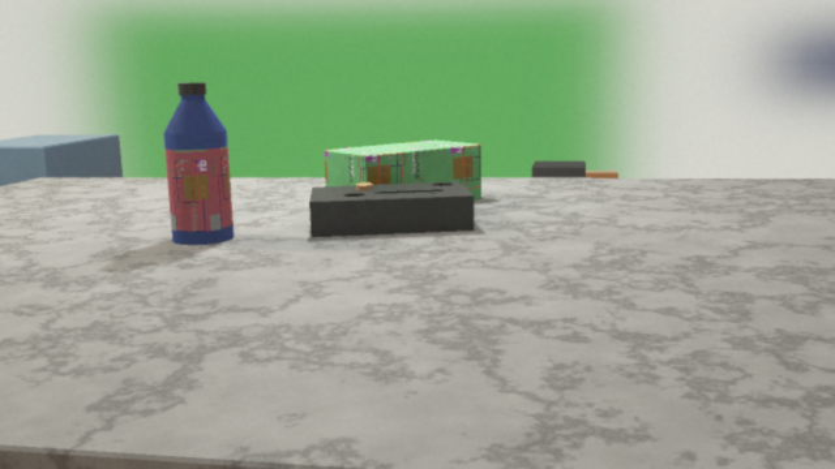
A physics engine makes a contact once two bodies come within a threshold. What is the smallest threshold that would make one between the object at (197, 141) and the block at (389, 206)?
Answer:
Approx. 3 inches.
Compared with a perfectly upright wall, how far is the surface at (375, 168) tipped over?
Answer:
Approx. 0 deg.
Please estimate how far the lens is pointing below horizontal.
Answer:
Approx. 11 deg.
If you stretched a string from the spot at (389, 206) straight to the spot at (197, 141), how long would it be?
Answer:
Approx. 9 inches.
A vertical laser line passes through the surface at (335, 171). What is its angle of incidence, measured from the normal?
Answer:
Approx. 90 deg.
